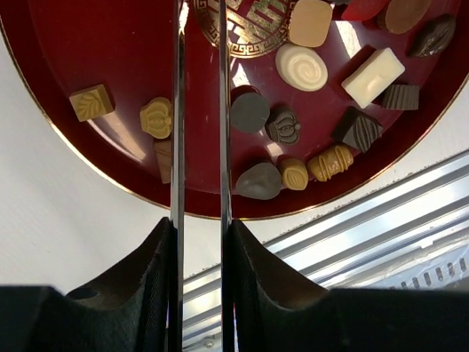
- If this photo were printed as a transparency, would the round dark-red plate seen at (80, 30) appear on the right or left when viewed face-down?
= right
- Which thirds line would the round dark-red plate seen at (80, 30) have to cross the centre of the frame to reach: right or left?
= right
